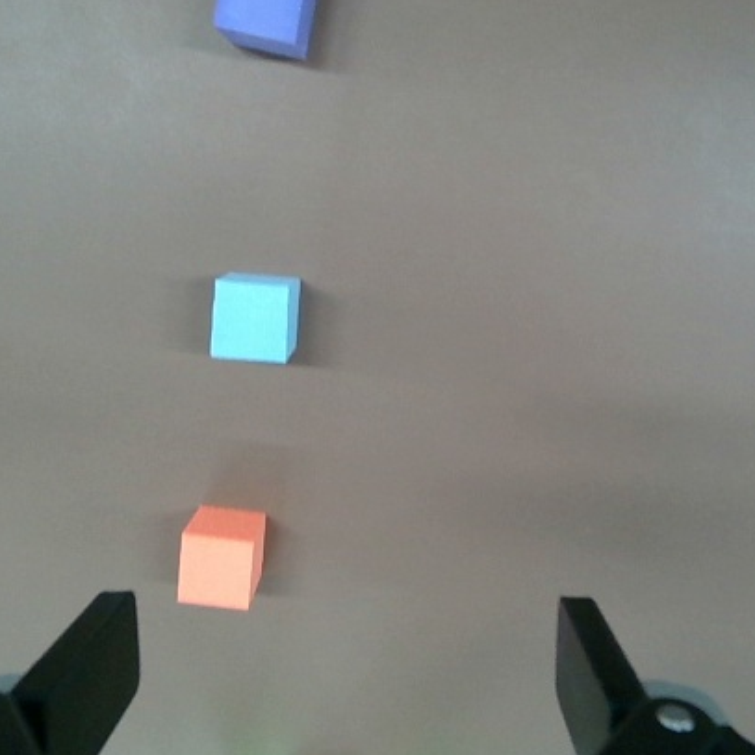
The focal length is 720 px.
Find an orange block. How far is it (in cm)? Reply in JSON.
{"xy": [221, 553], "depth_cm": 59.7}
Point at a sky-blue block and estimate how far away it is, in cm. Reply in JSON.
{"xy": [255, 307], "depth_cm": 54.6}
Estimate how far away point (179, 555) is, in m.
0.66
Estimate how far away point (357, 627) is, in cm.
67.4
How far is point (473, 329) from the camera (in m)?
0.62
